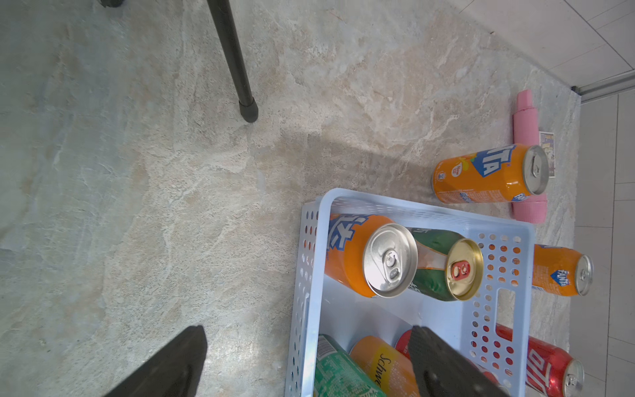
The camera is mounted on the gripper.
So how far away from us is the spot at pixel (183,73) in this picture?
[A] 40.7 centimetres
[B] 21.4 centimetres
B
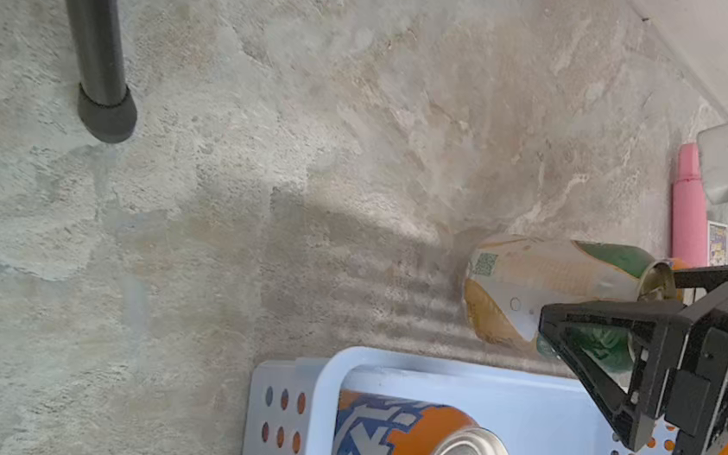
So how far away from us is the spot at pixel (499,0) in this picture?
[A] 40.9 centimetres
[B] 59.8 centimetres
A
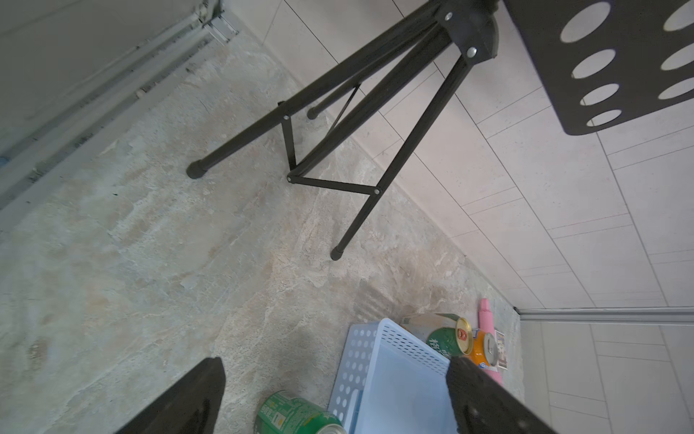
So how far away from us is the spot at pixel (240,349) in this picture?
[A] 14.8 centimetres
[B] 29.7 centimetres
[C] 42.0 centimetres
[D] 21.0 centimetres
B
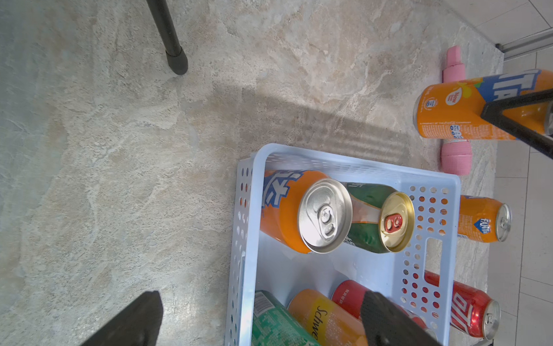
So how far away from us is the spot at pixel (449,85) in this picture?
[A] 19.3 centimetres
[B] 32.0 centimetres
B
